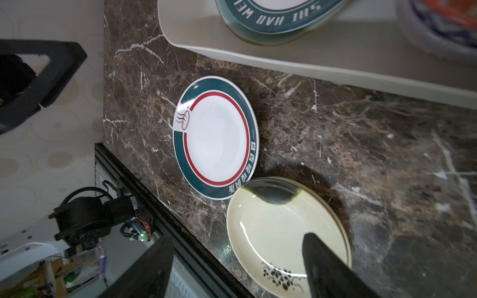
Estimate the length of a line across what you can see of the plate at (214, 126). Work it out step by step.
True span ≈ 17.8 cm
Edges: (212, 76), (218, 199)
Span in the image = √((218 − 212)² + (199 − 76)²) = 123 px
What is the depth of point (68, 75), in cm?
18.7
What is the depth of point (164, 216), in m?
0.403
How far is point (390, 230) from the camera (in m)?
0.165
